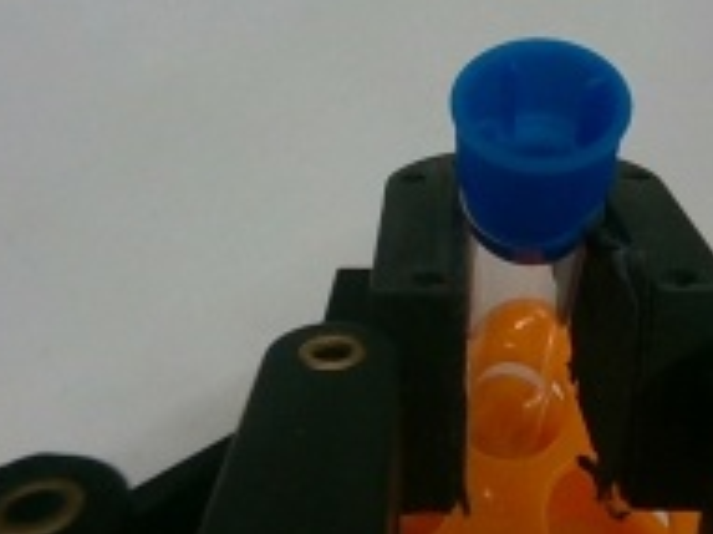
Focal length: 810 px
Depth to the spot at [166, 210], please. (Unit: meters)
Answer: About 0.217 meters from the camera.
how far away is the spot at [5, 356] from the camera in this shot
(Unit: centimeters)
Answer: It's roughly 19.6 centimeters from the lens.
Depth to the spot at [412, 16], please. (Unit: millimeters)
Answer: It's about 254 millimeters away.
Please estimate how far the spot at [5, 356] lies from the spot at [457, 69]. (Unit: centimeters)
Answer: My estimate is 14.3 centimeters.
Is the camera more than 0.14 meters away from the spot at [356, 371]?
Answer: nope
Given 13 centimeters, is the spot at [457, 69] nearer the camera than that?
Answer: nope
